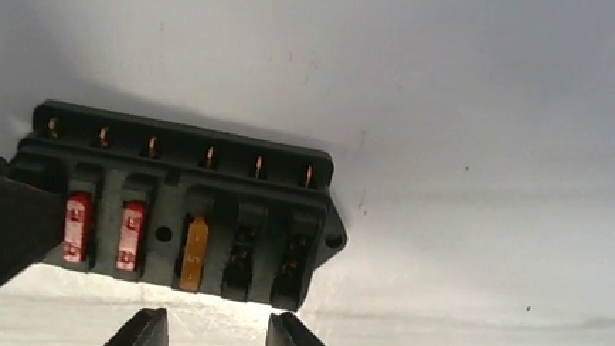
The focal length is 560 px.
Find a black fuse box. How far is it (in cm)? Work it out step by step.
Location: (180, 207)
Edge pixels: (10, 175), (347, 238)
Apparent size = √((347 − 10)² + (238 − 175)²) = 343 px
Actual size ≈ 10.8 cm
Distance = focal length × actual size ÷ apparent size = 560 × 10.8 ÷ 343 = 17.6 cm
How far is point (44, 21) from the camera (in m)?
0.17
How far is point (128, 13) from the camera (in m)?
0.17
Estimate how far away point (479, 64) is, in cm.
16.6
